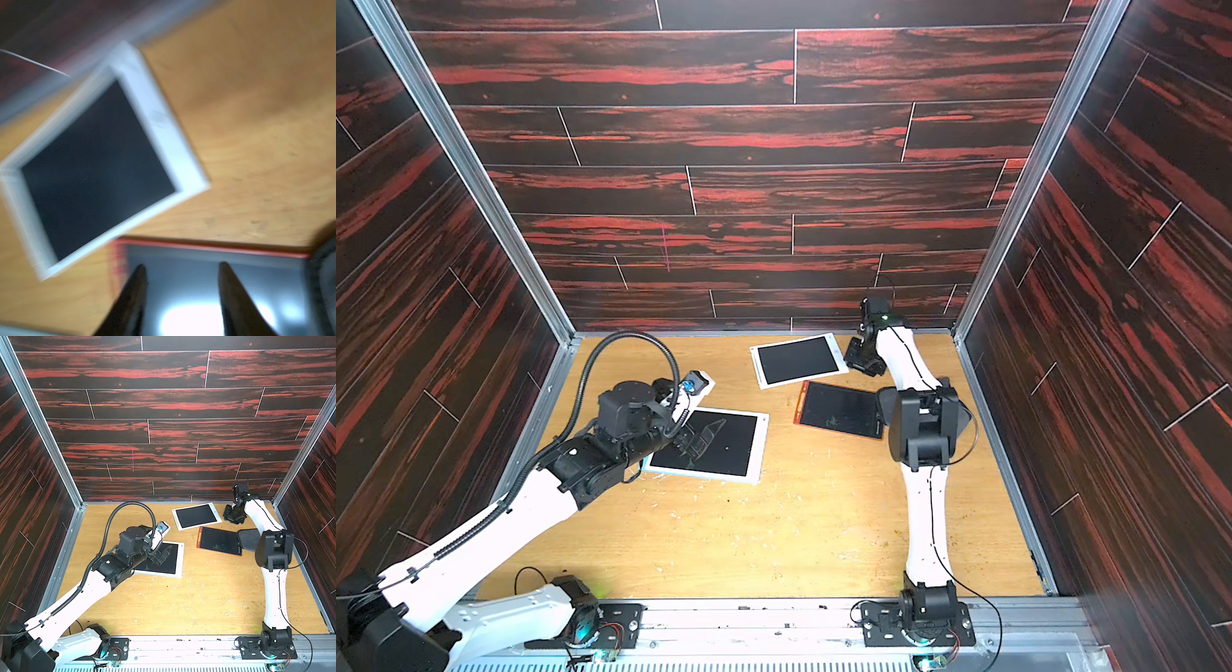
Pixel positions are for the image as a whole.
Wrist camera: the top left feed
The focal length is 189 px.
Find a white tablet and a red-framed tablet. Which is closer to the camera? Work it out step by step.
White tablet: pixel (94, 162), depth ≈ 21.8 cm
Red-framed tablet: pixel (270, 270), depth ≈ 16.6 cm
Compare the depths: 16.6 < 21.8
Closer: red-framed tablet
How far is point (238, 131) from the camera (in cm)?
16.9
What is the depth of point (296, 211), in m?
0.158
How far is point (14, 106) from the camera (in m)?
0.257
